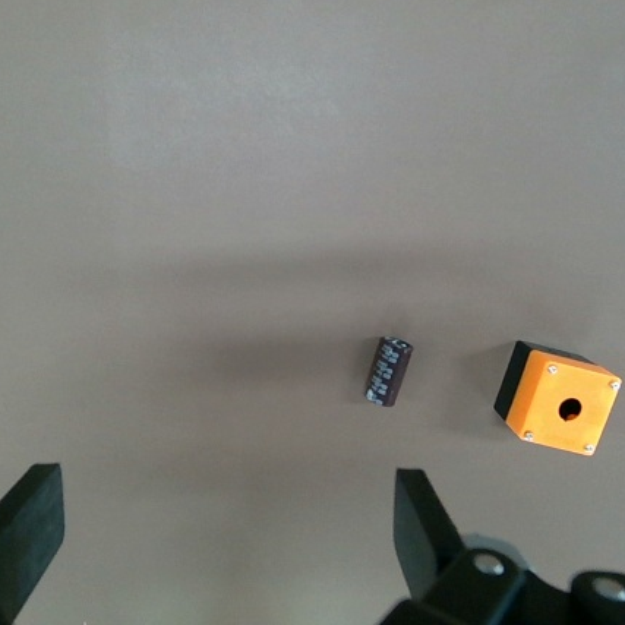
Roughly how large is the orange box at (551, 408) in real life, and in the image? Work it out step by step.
True size ~ 8.3 cm
Edge pixels: (538, 444), (571, 358)
Size in the image = sqrt((571 - 538)**2 + (444 - 358)**2) = 92 px
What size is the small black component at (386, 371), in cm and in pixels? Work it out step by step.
True size ~ 6.7 cm
Edge pixels: (376, 404), (398, 338)
Size in the image = sqrt((398 - 376)**2 + (404 - 338)**2) = 70 px
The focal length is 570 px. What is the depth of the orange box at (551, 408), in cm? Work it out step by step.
Distance from the camera = focal length * true size / size in the image = 570 * 8.3 / 92 = 51.4 cm
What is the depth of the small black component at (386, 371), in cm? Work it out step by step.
Distance from the camera = focal length * true size / size in the image = 570 * 6.7 / 70 = 54.6 cm
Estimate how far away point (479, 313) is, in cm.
54.8
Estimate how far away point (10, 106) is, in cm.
51.0
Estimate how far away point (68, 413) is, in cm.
57.0
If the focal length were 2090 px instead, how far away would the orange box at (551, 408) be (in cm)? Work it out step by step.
Distance from the camera = focal length * true size / size in the image = 2090 * 8.3 / 92 = 188.6 cm
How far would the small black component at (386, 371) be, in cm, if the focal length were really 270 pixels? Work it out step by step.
Distance from the camera = focal length * true size / size in the image = 270 * 6.7 / 70 = 25.8 cm
